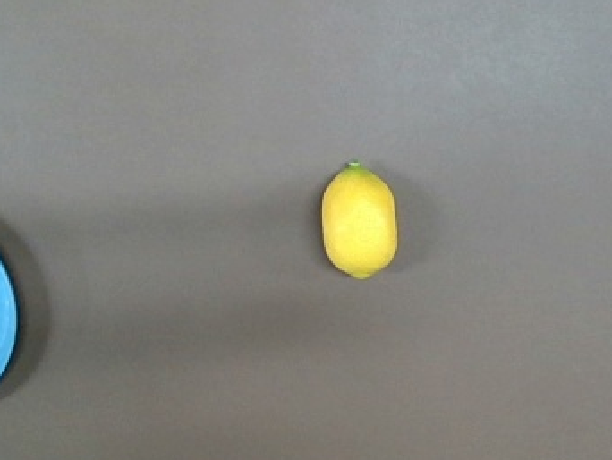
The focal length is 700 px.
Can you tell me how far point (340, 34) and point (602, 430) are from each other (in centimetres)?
41.4

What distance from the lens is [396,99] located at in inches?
22.34

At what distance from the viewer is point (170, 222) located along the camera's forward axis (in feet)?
1.994

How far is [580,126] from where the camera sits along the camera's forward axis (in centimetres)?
55.3

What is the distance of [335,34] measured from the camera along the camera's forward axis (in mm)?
564

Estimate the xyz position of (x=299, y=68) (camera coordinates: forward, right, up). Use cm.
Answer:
(57.2, -0.4, 13.2)

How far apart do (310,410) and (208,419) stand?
0.305 ft

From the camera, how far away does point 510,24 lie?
21.48 inches

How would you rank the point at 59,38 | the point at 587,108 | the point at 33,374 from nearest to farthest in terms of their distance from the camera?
the point at 587,108, the point at 59,38, the point at 33,374

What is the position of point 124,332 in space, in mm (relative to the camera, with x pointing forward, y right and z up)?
(630, -159, -90)

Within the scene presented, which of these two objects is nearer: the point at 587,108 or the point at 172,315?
the point at 587,108

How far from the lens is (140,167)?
602 millimetres

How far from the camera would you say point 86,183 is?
61.0 centimetres

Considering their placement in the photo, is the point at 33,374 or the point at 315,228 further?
the point at 33,374

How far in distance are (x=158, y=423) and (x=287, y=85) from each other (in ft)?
1.065

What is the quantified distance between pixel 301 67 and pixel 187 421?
331 millimetres

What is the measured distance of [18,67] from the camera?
599 millimetres

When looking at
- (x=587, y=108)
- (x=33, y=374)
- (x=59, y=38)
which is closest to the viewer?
(x=587, y=108)

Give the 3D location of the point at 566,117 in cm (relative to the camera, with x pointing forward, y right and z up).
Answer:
(55.3, 21.5, 9.3)

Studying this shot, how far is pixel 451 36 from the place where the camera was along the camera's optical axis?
1.814 ft

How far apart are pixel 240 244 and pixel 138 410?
7.19 inches

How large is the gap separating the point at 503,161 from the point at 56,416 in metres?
0.460
